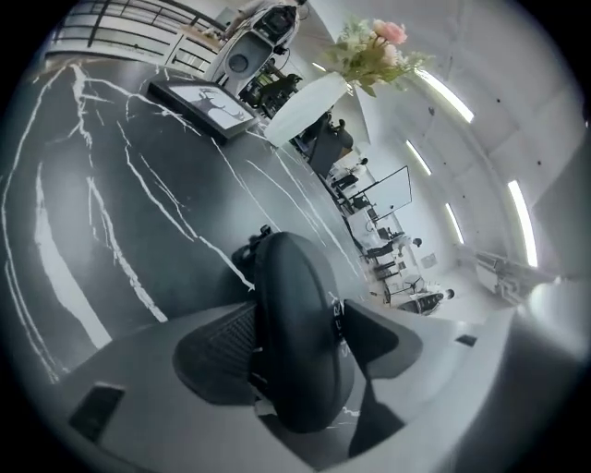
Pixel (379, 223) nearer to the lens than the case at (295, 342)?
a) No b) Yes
a
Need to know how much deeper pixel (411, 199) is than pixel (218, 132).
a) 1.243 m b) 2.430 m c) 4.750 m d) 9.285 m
b
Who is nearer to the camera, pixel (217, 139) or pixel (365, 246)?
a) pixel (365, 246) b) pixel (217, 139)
b
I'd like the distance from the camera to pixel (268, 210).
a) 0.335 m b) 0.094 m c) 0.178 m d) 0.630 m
c
